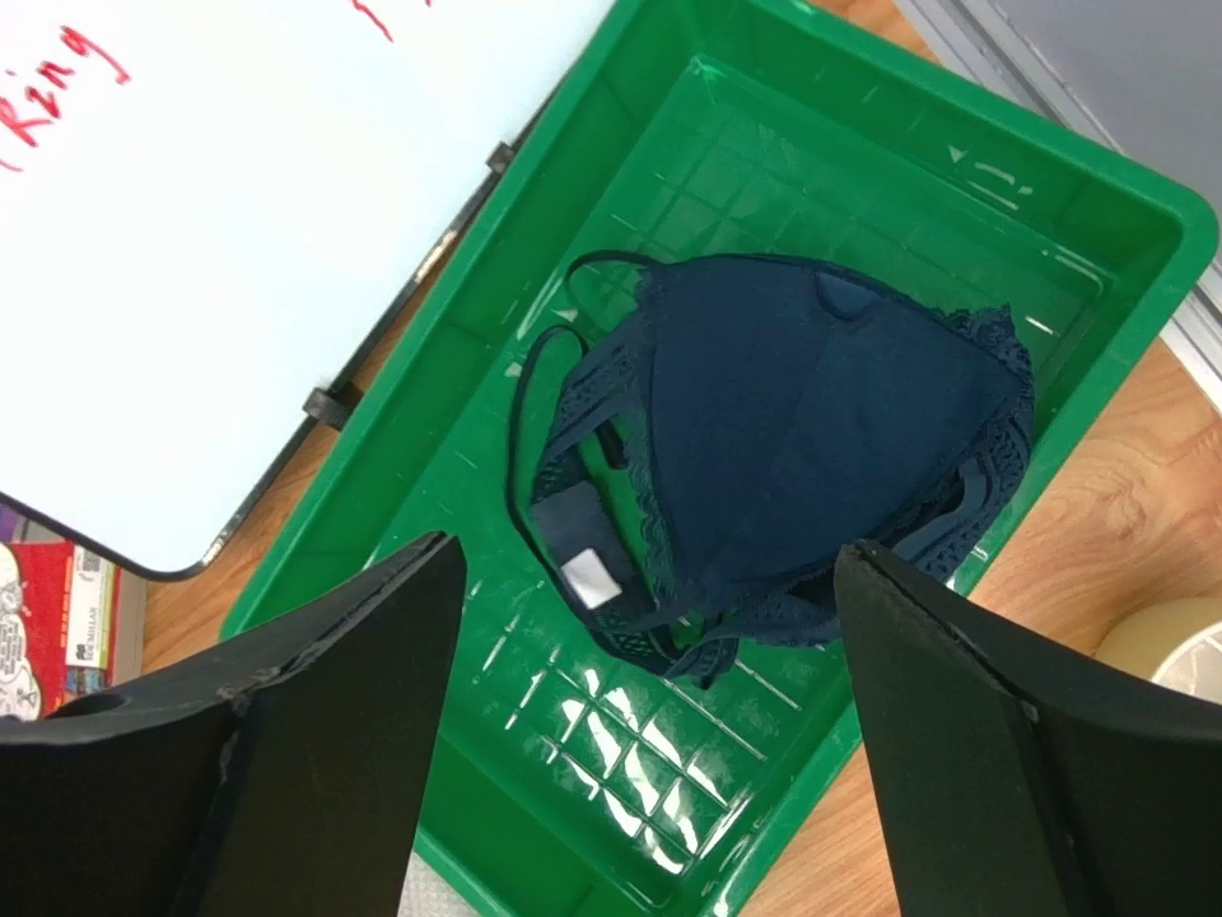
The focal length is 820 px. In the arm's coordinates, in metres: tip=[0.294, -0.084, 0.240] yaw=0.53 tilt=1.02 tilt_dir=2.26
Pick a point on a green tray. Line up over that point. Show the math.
Green tray: at (751, 131)
Going straight down, the gripper lands at: (765, 550)
Offset right in the picture ≈ -0.006 m
Offset up in the picture ≈ 0.194 m
Picture right, in the arm's axes = (cos(yaw), sin(yaw)) = (cos(0.53), sin(0.53)) = (0.863, 0.506)
Picture up, in the arm's axes = (-sin(yaw), cos(yaw)) = (-0.506, 0.863)
Move = offset right × picture right + offset up × picture up = -0.006 × (0.863, 0.506) + 0.194 × (-0.506, 0.863) = (-0.103, 0.164) m
Goal = tip + move = (0.294, -0.084) + (-0.103, 0.164) = (0.191, 0.080) m
Length of the move = √((-0.103)² + 0.164²) = 0.194 m
Already lined up (within 0.02 m)? 0.194 ≥ 0.02, so no
